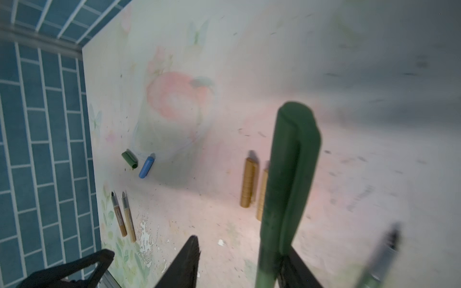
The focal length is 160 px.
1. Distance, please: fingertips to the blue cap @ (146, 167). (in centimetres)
30
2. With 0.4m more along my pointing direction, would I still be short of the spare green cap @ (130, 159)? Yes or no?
No
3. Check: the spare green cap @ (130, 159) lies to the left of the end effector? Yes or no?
Yes
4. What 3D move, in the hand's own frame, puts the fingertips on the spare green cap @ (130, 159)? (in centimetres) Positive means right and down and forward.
-24, 10, 27
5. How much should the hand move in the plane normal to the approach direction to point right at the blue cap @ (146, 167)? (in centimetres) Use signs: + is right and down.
-18, 9
